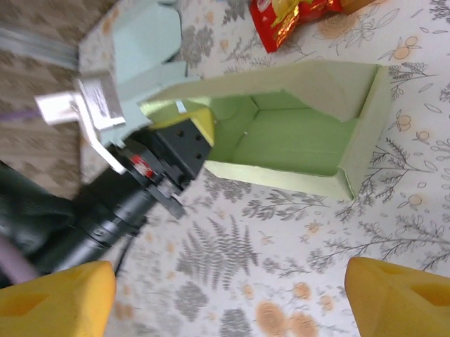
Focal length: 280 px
**Question:** Suppose another picture is butted against this photo's left edge. Is the paper box at x=299, y=126 nearer that shared border than the opposite edge?
[1] no
[2] yes
**Answer:** 1

**Question:** Would the paper box at x=299, y=126 be left of centre in a horizontally flipped copy of this image?
[1] yes
[2] no
**Answer:** 1

